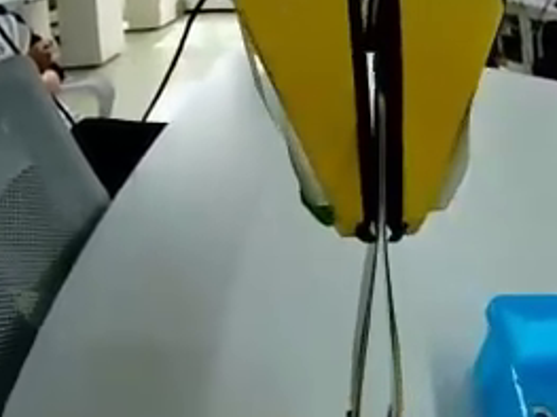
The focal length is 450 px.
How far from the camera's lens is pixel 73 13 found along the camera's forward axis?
294.5 centimetres

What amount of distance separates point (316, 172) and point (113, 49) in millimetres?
3728

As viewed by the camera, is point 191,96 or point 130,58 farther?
point 130,58

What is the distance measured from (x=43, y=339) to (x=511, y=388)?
280 millimetres

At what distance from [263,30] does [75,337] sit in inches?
10.06

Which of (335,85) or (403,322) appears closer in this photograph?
(335,85)

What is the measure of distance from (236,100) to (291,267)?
31.7 centimetres

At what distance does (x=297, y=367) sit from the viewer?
245mm

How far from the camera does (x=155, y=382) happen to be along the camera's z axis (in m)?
0.237

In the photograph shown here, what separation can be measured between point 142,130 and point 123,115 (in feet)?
5.107

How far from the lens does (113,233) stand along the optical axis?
349 mm

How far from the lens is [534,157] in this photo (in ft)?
1.481

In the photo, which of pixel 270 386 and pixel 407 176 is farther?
pixel 270 386

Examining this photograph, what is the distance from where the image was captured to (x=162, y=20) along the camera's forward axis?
386.0cm

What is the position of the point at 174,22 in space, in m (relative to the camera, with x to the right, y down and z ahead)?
(-1.100, -1.826, 4.119)

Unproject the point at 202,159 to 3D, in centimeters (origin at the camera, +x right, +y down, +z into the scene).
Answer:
(-7.7, -4.8, 44.0)

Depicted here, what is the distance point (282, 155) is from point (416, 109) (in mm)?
378

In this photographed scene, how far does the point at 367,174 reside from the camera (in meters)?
0.070

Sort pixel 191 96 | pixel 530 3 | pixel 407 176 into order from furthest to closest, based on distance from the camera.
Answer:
pixel 530 3
pixel 191 96
pixel 407 176

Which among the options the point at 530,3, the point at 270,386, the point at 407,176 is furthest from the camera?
the point at 530,3

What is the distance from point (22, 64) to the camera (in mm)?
312

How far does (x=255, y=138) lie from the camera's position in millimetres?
476

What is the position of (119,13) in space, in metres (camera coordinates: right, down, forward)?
(-1.361, -1.562, 3.262)
